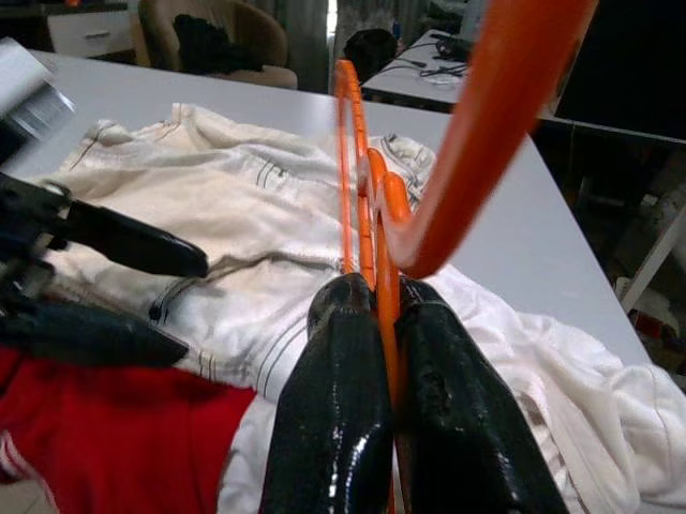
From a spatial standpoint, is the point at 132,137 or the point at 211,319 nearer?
the point at 211,319

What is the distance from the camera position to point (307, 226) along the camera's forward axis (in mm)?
351

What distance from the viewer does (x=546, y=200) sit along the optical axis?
0.560 m

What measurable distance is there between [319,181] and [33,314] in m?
0.271

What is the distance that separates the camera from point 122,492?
9.46 inches

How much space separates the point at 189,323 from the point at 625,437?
256 mm

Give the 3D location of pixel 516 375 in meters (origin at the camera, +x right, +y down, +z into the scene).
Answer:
(0.117, 0.083, 0.288)

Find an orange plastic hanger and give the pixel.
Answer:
(505, 108)

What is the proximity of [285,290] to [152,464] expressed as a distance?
125 mm

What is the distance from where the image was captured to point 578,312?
1.228ft

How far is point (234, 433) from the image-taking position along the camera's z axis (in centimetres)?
24.5

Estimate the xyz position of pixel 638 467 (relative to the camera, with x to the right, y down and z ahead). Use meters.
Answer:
(0.159, 0.116, 0.231)

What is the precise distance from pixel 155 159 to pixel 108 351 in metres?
0.263

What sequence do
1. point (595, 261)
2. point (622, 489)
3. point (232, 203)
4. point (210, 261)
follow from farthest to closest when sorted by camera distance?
point (595, 261) → point (232, 203) → point (210, 261) → point (622, 489)

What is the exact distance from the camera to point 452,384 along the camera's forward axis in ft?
0.200

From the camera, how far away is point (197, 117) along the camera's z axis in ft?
1.917

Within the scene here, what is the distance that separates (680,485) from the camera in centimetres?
22.7

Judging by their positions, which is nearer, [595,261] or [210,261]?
[210,261]
